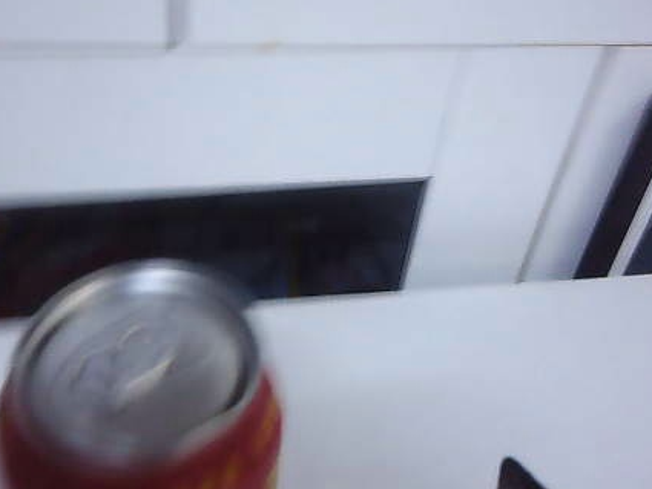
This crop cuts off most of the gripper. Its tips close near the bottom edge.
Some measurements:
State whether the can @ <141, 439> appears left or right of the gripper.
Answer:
left
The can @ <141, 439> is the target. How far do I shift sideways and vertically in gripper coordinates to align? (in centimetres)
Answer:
left 2.0, down 2.8
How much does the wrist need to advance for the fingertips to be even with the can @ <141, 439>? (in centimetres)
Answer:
3.0
